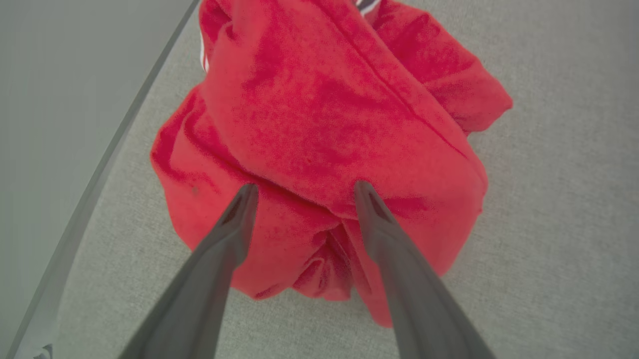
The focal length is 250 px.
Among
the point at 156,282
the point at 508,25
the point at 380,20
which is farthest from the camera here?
the point at 508,25

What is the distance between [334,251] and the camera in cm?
14.7

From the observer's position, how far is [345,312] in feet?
0.531

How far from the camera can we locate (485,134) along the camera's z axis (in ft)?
0.597

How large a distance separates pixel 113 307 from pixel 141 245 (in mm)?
53

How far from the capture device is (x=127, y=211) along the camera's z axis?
0.193 metres

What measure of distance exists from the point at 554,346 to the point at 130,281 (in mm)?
307

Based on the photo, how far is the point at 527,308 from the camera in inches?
6.12

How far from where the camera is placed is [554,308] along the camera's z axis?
0.507 ft

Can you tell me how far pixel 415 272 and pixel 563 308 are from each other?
0.182 m

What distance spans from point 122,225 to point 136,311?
0.221 feet

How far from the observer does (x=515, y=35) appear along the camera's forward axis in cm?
20.9

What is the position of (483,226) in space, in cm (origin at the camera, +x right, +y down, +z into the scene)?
(11.7, 3.8, 16.7)

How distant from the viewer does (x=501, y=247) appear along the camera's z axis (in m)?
0.164

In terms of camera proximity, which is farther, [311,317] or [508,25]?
[508,25]

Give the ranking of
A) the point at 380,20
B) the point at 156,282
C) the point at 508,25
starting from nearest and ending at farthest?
the point at 380,20, the point at 156,282, the point at 508,25

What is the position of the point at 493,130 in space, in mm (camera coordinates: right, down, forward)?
(136, -32, 182)

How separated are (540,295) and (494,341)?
1.78 inches

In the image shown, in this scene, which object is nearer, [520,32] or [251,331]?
[251,331]

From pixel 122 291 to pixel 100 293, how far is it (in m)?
0.021

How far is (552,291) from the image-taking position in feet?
0.514

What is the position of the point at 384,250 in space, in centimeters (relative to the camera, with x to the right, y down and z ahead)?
(2.0, 2.4, 7.3)
